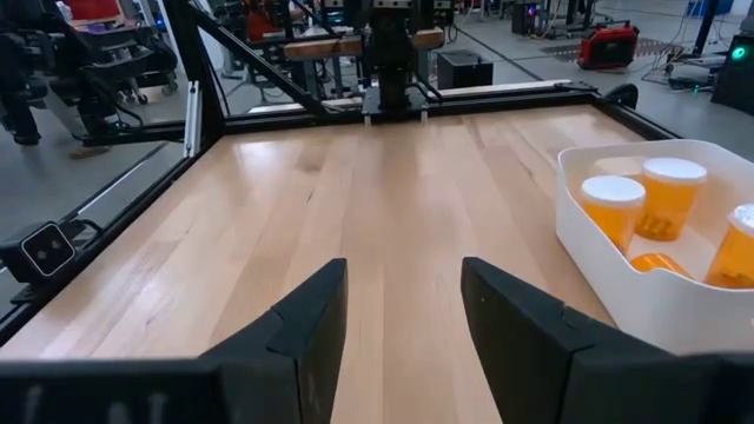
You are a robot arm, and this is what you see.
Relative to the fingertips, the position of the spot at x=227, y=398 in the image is lower.
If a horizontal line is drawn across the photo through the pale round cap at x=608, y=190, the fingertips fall below it.
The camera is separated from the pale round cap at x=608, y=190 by 12.1 inches.
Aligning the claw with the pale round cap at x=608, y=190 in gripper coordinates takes 7.0 inches to the right and 1.4 inches down.
